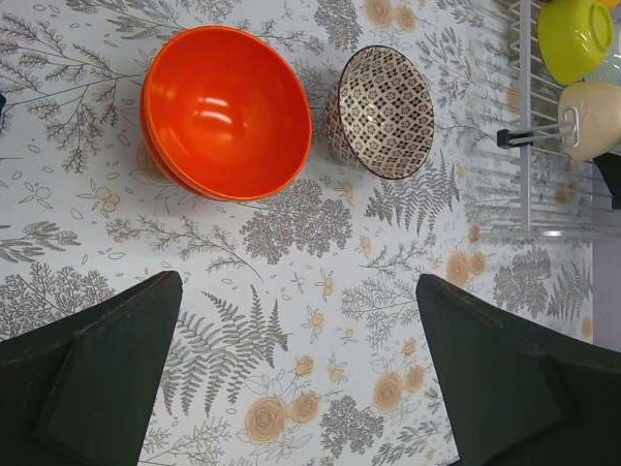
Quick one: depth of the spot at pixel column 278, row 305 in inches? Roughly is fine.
14
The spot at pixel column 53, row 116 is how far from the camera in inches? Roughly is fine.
10
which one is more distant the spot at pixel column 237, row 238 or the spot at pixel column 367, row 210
spot at pixel column 367, row 210
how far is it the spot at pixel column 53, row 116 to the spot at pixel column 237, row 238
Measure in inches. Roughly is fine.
6
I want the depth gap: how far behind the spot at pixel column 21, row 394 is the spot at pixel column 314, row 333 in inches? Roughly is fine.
12
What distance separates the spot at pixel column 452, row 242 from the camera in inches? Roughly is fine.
19
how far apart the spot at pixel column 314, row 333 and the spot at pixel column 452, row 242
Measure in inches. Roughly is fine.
9
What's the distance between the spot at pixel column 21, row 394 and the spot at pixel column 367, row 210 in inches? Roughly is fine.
15
